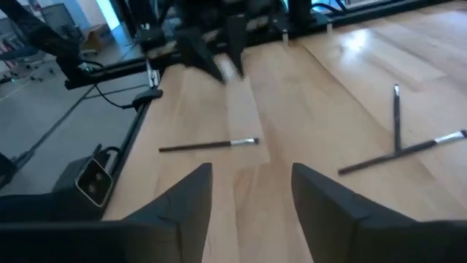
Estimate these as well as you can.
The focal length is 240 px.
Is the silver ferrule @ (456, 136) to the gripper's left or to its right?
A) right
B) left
A)
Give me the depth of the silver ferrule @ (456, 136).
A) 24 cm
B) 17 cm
A)
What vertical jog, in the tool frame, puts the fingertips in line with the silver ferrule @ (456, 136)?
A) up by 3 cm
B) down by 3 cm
B)
